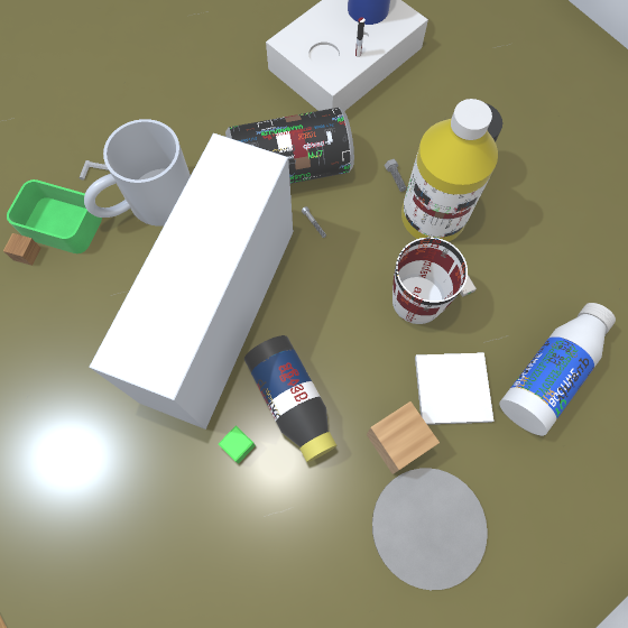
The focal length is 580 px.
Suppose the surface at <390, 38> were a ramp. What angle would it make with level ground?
1°

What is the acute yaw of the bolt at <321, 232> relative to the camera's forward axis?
34°

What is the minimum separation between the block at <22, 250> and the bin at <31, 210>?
4 millimeters

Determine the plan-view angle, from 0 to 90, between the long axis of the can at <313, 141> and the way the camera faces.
77°

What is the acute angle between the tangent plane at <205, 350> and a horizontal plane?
90°

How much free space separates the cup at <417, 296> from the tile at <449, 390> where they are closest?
32 millimeters

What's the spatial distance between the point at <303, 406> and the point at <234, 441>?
69 millimeters

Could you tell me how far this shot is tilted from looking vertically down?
20°

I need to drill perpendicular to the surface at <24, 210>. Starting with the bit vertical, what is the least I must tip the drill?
90°

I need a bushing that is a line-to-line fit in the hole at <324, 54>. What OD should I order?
34 millimeters

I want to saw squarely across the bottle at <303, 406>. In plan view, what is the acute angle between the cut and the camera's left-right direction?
29°

